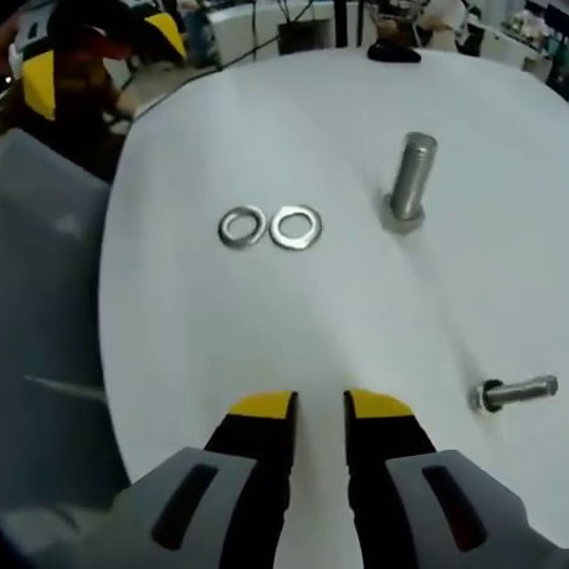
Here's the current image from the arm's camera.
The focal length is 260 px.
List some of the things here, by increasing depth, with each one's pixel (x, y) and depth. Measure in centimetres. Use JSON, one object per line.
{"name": "silver metal bolt", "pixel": [420, 149], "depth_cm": 11.6}
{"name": "silver metal washer", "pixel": [313, 234], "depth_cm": 17.4}
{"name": "silver metal washer", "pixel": [226, 237], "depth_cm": 17.8}

